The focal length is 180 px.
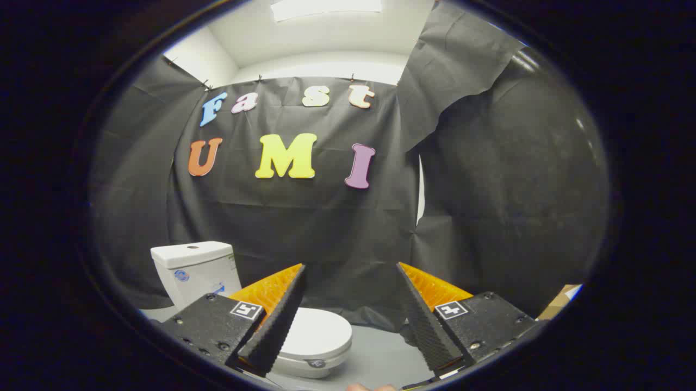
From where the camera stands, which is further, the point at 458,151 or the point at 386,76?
the point at 386,76

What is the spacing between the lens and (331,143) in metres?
1.06

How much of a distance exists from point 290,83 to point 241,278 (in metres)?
1.78

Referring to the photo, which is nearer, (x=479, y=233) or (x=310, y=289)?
(x=479, y=233)

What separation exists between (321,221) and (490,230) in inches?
37.04

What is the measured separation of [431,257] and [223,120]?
171.9 cm

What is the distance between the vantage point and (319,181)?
1078 mm

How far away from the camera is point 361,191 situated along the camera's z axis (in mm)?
1109

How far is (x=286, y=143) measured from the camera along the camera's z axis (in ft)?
3.33

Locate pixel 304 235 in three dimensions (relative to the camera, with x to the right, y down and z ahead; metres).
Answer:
(-0.317, 0.283, 1.088)

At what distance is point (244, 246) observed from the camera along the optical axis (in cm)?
102.3

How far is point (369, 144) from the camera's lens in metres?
1.08

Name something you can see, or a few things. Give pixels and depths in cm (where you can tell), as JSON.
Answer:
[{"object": "toilet lid", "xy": [318, 331]}, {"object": "booth wall", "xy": [489, 190], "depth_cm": 42.6}, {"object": "floor", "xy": [380, 353]}, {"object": "tank", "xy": [193, 269]}]

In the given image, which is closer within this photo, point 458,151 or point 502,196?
point 502,196

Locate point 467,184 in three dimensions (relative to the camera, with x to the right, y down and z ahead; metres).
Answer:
(0.415, -0.057, 0.536)

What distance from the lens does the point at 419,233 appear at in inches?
34.87

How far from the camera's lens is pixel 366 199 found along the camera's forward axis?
1112 mm

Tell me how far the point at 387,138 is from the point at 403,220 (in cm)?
61.3
